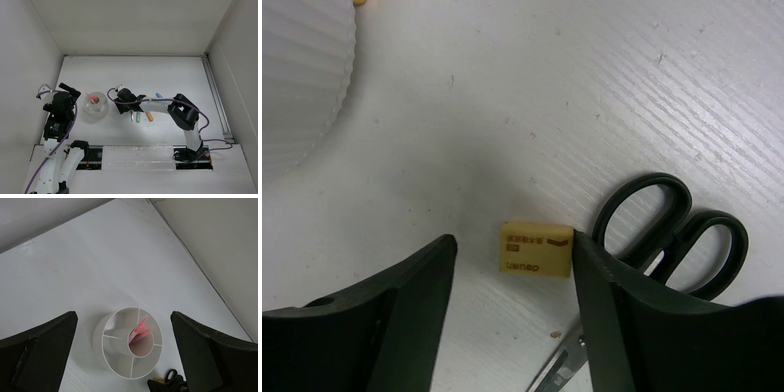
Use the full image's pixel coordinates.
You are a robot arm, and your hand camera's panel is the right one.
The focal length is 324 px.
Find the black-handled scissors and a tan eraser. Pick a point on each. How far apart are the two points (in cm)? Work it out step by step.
Black-handled scissors: at (669, 237), depth: about 14.0 cm
Tan eraser: at (534, 249), depth: about 14.2 cm
Gap in the image plane: about 5.9 cm
Depth gap = 14.2 - 14.0 = 0.2 cm
Straight-line distance = sqrt(gap in the image plane^2 + depth gap^2) = sqrt(5.9^2 + 0.2^2) = 5.9 cm
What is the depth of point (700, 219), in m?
0.14
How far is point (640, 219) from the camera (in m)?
0.15
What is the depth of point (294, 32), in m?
0.10
